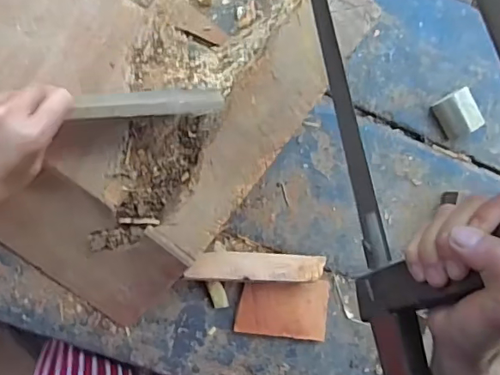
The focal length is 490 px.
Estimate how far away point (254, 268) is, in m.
0.658
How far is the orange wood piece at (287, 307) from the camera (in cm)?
70.4
